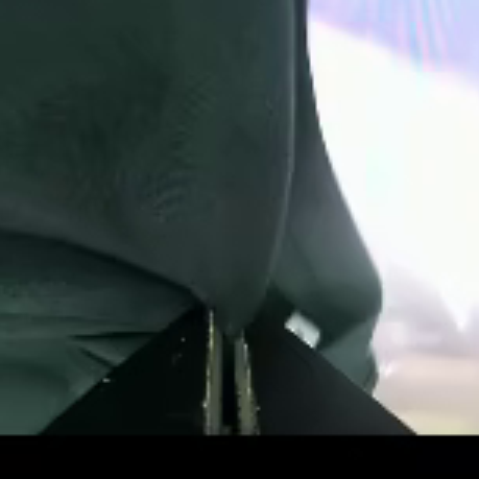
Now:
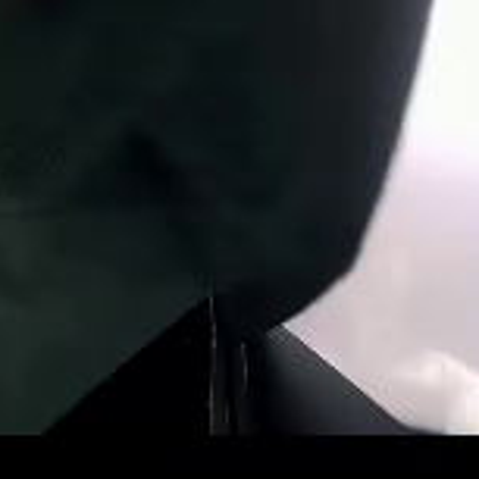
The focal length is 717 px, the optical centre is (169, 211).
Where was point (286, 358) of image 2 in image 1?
on the gripper
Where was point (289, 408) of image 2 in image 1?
on the gripper
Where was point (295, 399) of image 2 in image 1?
on the gripper
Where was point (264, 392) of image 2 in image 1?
on the gripper
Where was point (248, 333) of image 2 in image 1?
on the gripper
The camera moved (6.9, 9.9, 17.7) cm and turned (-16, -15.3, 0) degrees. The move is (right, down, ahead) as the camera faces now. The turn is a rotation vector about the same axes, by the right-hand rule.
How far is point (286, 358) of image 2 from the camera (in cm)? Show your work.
Same point in image 1: it moves with the camera, so can't triangulate
Depth by eye: about 12.7 cm
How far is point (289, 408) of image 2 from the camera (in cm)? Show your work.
Same point in image 1: it moves with the camera, so can't triangulate
Depth by eye: about 10.7 cm
